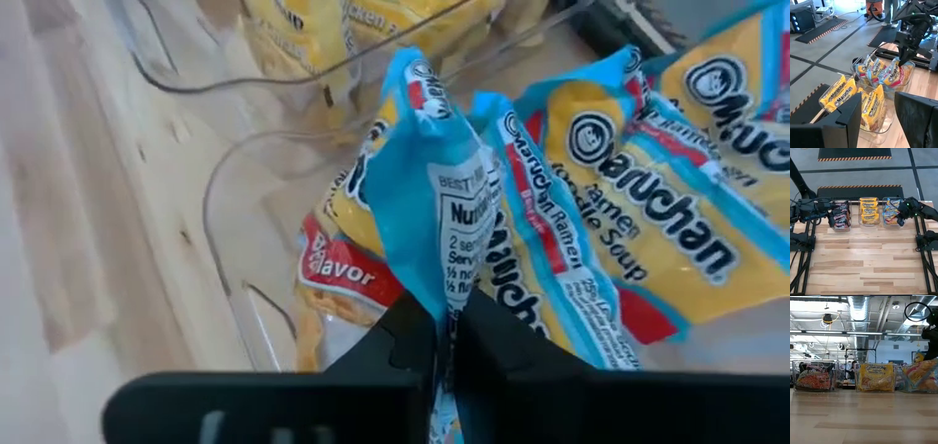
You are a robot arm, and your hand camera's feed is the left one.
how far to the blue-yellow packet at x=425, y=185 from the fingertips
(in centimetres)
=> About 3.7 cm.
